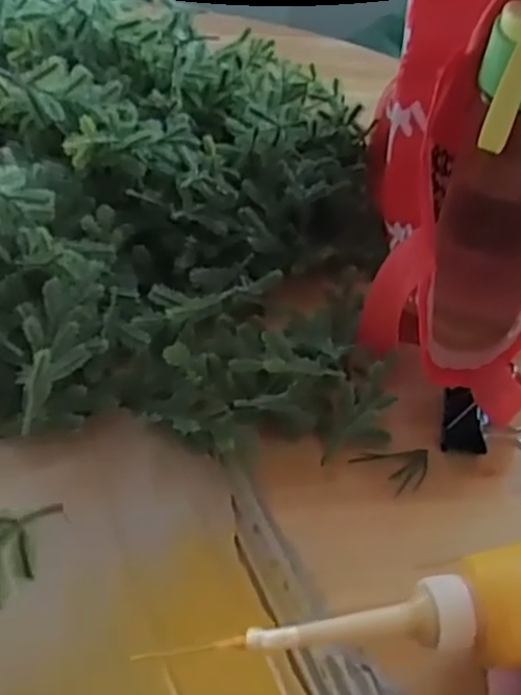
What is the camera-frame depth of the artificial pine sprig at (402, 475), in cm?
44.1
